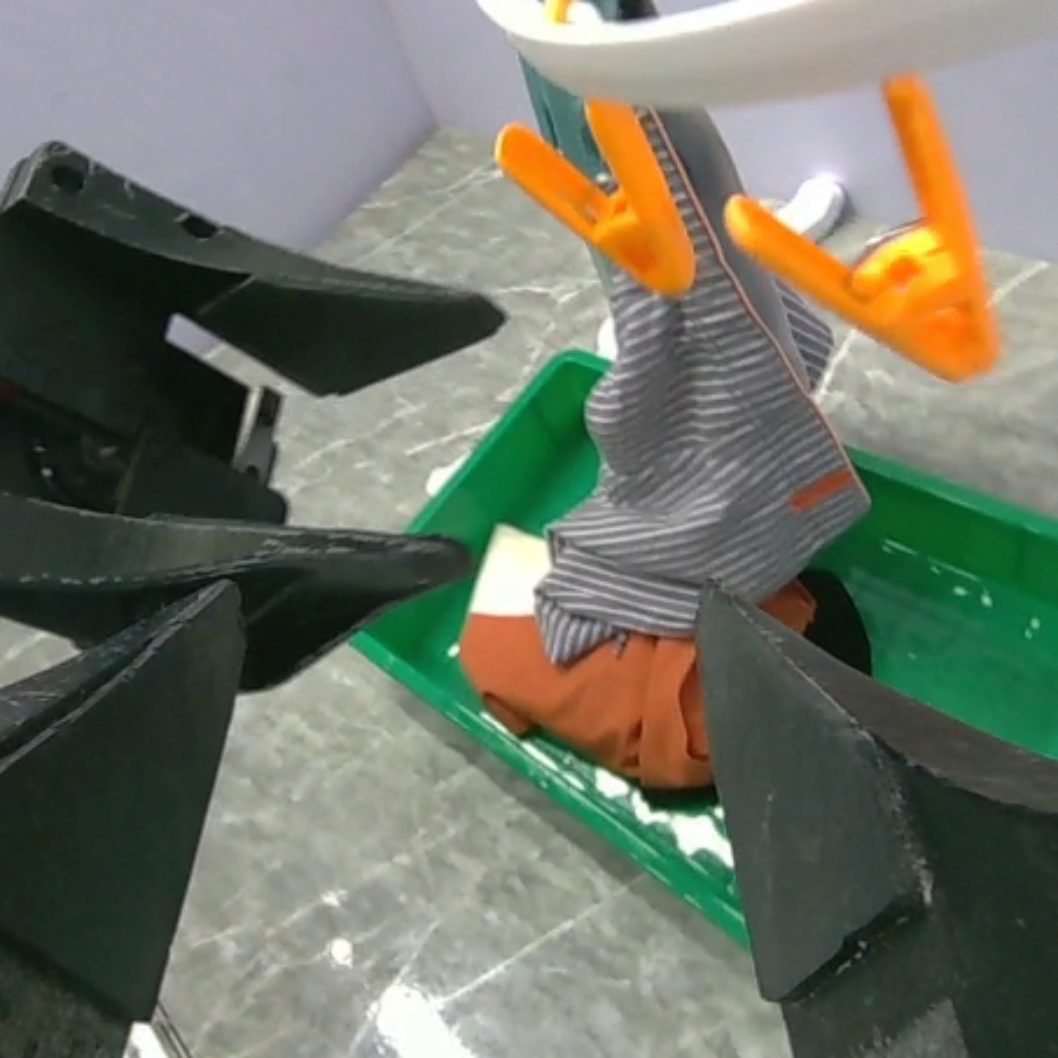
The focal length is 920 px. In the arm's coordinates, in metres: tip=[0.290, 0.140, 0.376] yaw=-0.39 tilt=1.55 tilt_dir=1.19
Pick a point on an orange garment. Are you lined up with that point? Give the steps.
Orange garment: pixel (622, 706)
Where the gripper would land, going straight down: (790, 1000)
Gap right in the image: about -0.058 m
Gap up in the image: about 0.137 m
Image right, in the arm's axes = (cos(yaw), sin(yaw)) = (cos(-0.39), sin(-0.39)) = (0.925, -0.380)
Image up, in the arm's axes = (-sin(yaw), cos(yaw)) = (0.380, 0.925)
Move = gap right * image right + gap up * image up = -0.058 * (0.925, -0.380) + 0.137 * (0.380, 0.925) = (-0.002, 0.149) m
New position = tip + move = (0.290, 0.140) + (-0.002, 0.149) = (0.288, 0.289) m
Distance to move = sqrt((-0.002)^2 + 0.149^2) = 0.149 m
Lined up (within 0.02 m)? 0.149 >= 0.02, so no
